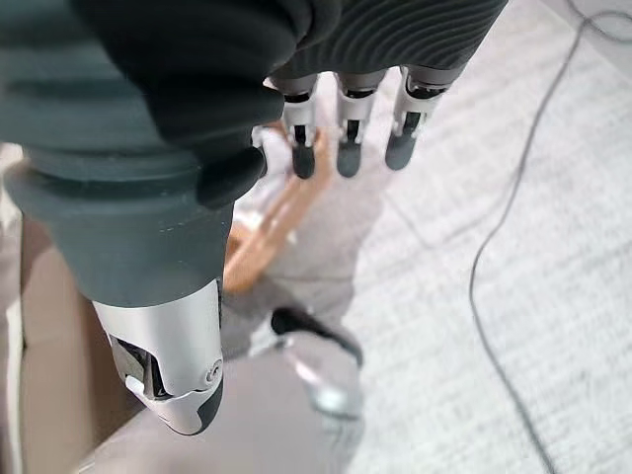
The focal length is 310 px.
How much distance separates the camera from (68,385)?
40.5cm

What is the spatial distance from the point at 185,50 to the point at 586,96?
3.141 feet

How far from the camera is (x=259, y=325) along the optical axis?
62.4 cm

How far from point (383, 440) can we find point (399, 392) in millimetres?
83

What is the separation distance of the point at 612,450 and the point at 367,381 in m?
0.393

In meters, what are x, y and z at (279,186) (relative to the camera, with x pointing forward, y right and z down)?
(0.497, -0.036, -0.104)

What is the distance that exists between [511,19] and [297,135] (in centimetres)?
96.5

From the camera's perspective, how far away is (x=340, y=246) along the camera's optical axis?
655 millimetres

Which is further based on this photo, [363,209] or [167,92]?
[363,209]

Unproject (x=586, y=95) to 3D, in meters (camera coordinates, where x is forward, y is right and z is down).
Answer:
(0.689, 0.621, -0.343)

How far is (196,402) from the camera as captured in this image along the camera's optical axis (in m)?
0.083

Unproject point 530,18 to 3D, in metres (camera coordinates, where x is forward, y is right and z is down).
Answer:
(0.777, 0.564, -0.579)

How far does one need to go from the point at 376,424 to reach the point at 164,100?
0.612 metres

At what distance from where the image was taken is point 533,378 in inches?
21.18

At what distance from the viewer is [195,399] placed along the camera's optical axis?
3.22 inches

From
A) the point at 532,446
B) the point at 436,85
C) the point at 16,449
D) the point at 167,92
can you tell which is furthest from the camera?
the point at 532,446

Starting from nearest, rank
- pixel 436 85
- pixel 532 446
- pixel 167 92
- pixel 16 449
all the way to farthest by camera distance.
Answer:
pixel 167 92
pixel 436 85
pixel 16 449
pixel 532 446

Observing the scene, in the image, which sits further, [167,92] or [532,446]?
[532,446]

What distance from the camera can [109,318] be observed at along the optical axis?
6.3cm

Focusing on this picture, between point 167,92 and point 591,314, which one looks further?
point 591,314

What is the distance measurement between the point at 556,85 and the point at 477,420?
28.84 inches

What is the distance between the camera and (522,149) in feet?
2.193

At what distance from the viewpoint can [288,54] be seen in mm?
65
